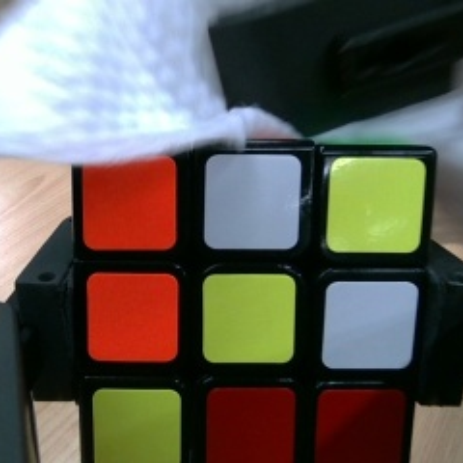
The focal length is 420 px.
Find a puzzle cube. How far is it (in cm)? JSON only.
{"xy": [251, 298], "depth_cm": 7.3}
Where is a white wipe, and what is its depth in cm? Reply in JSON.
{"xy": [97, 81], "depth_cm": 7.8}
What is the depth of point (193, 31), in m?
0.077
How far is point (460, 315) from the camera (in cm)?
7.1
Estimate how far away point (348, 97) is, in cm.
7.2
